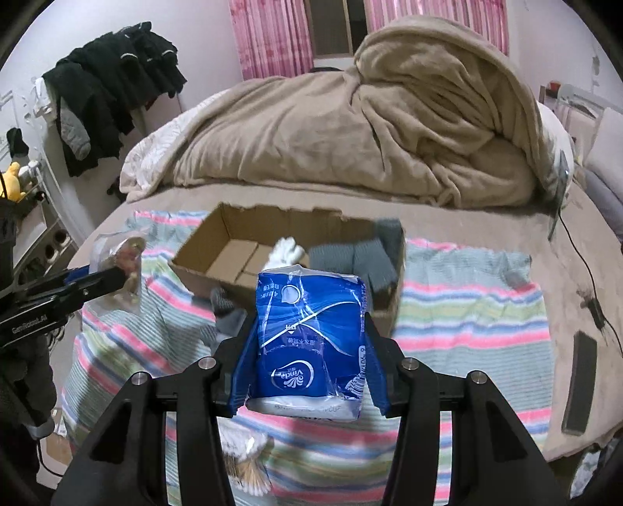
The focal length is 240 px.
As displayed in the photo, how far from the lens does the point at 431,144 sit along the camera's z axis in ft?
1.242

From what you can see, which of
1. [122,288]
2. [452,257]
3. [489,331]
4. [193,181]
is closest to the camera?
[122,288]

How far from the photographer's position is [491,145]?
1.139 ft

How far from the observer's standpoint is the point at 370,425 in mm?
170

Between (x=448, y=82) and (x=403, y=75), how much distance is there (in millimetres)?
94

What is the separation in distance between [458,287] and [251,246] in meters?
0.291

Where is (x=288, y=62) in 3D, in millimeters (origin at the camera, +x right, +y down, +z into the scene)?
(-222, -2202, 2075)

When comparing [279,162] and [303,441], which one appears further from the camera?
[279,162]

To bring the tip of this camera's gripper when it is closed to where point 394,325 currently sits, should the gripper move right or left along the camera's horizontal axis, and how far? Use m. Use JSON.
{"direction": "right", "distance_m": 0.089}

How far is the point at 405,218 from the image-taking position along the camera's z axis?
0.411 meters

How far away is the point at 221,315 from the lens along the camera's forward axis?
23.2cm

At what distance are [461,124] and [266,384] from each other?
0.479m

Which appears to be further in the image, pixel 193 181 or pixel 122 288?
pixel 193 181

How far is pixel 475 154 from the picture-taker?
36.0cm

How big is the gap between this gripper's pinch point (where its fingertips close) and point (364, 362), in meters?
0.043

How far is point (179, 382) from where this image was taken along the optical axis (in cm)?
6.3

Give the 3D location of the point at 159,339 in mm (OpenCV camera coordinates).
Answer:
(-193, 111, 256)

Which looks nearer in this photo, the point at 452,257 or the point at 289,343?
the point at 289,343

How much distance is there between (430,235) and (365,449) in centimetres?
33.9

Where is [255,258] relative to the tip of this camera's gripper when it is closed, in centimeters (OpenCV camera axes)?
(-7.4, -3.2, 20.0)

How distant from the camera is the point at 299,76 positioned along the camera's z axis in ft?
1.966

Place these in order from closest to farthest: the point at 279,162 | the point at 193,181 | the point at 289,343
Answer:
the point at 289,343 < the point at 279,162 < the point at 193,181

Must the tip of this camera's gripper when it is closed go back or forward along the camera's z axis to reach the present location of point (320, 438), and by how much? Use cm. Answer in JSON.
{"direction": "forward", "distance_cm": 4.6}

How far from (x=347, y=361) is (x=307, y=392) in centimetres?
2.2

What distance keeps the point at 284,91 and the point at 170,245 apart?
0.521 meters

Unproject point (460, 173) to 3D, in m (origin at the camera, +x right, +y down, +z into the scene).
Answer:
(0.293, -0.158, 0.375)

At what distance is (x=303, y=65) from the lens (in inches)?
81.91
